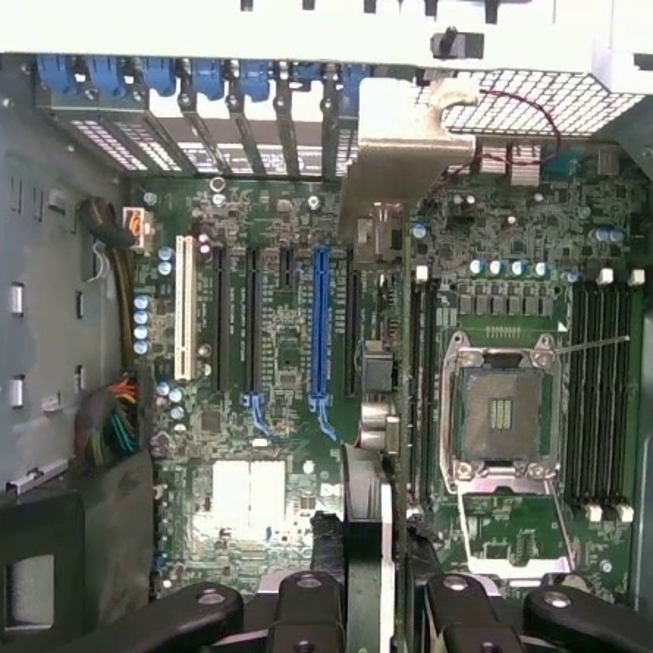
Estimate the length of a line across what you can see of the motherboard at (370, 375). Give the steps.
Physical size: about 30.4 cm
Opposite edges: (155, 372), (638, 379)
Size in the image = sqrt((638 - 155)^2 + (379 - 372)^2) = 483 px
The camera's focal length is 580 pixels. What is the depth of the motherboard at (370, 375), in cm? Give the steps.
Distance from the camera = focal length * physical size / size in the image = 580 * 30.4 / 483 = 36.5 cm
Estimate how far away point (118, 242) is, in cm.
30.2
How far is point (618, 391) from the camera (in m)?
0.366
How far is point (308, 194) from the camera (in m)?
0.356
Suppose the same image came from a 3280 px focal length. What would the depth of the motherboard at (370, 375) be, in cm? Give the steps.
Distance from the camera = focal length * physical size / size in the image = 3280 * 30.4 / 483 = 206.4 cm
